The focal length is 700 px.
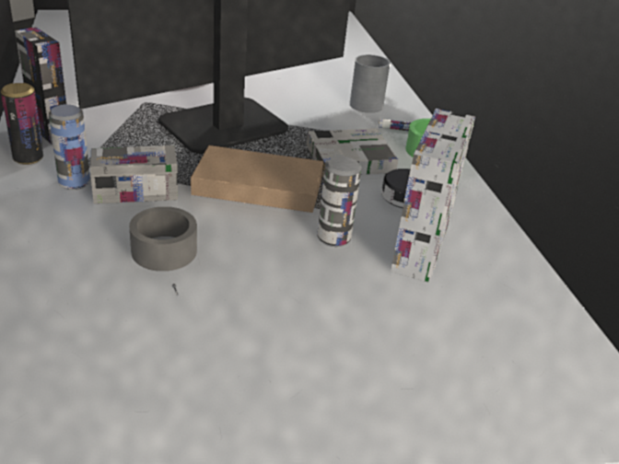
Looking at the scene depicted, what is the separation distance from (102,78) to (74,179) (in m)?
0.182

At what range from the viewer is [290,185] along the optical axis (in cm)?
115.0

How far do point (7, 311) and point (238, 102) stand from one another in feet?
2.038

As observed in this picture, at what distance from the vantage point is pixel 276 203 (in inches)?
45.33

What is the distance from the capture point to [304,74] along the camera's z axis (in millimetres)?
1642

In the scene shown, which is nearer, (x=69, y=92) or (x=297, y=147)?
(x=297, y=147)

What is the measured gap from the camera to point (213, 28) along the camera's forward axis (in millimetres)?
1254

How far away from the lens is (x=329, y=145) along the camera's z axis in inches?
50.69

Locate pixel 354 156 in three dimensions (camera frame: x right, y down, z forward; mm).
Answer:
(80, -134, 1260)

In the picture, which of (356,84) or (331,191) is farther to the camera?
(356,84)

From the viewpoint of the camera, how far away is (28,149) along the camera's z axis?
1.185 meters

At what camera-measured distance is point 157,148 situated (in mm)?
1145

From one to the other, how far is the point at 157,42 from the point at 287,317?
22.26 inches

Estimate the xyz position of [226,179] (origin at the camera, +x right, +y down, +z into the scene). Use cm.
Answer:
(-13.7, -8.7, 115.0)

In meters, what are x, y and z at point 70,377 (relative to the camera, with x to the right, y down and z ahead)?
(-0.283, 0.173, 0.816)

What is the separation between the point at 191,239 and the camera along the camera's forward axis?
99.7cm

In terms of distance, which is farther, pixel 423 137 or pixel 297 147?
pixel 297 147

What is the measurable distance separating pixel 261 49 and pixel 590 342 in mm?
784

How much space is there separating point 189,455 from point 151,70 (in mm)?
725

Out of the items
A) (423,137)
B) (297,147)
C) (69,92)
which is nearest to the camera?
(423,137)

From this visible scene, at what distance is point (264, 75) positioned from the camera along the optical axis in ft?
5.297

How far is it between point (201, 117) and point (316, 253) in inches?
18.57

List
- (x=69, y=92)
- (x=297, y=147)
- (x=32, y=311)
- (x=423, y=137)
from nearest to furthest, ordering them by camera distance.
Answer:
(x=32, y=311)
(x=423, y=137)
(x=297, y=147)
(x=69, y=92)
